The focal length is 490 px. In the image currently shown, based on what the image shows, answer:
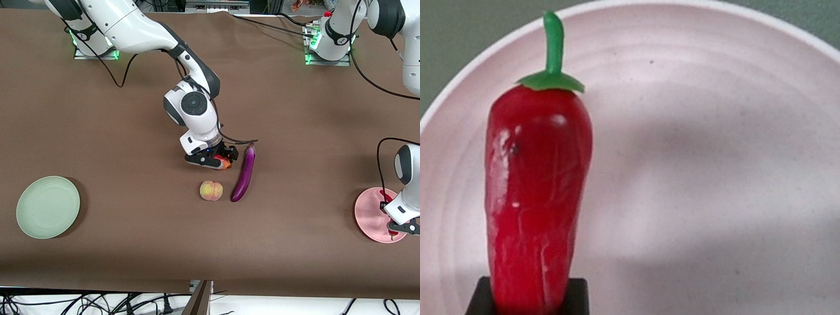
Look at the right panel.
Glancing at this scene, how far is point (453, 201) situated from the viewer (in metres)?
0.179

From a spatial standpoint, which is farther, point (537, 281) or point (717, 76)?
point (717, 76)

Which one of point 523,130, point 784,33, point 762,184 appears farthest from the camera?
point 762,184

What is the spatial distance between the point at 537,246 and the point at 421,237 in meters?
0.071

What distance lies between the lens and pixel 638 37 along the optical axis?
16.4 cm

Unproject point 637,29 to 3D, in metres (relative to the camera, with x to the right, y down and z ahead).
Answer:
(0.002, -0.042, 0.162)

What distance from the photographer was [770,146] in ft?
0.570

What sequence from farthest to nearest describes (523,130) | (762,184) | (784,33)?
(762,184) → (784,33) → (523,130)

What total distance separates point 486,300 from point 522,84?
6.4 cm

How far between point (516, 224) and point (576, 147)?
0.025 metres

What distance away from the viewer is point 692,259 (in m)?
0.182

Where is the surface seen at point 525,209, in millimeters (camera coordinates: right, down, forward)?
(-27, 13, 127)

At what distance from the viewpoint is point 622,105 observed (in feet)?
0.572

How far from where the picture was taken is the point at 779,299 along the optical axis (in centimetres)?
18.1

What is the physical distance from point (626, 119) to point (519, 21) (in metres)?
0.058

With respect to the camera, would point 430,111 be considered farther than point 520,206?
Yes

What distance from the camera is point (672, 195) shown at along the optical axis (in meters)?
0.179

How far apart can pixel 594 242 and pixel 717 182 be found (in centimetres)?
4.9

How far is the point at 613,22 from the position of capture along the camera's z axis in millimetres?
161

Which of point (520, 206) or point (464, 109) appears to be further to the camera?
point (464, 109)

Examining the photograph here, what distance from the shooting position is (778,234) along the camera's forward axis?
17.8 centimetres

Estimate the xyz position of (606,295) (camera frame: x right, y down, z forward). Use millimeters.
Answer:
(-9, 50, 186)

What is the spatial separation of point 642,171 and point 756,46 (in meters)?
0.057
